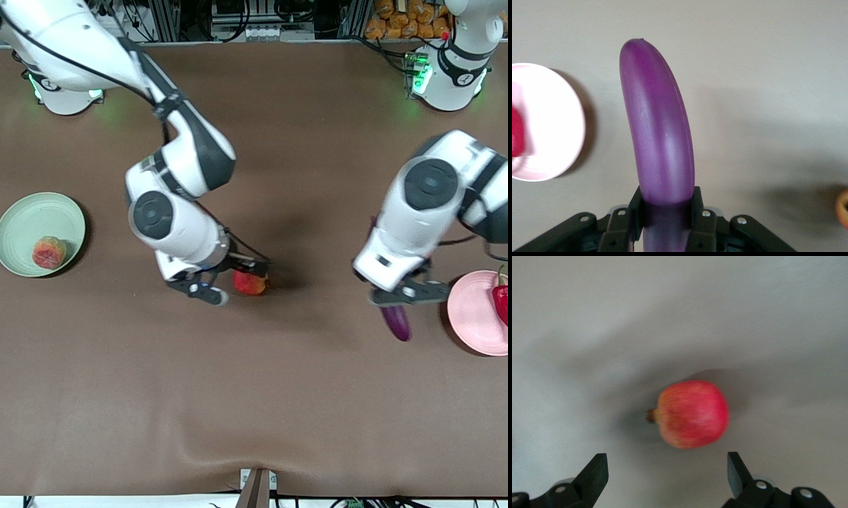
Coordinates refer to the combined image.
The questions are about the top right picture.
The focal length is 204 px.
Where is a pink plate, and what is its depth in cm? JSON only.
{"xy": [549, 126], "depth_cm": 35.5}
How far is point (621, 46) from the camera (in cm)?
33.7
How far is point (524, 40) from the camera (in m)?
0.349
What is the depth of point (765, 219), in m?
0.344
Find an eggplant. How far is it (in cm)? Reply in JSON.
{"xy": [660, 136], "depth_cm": 11.7}
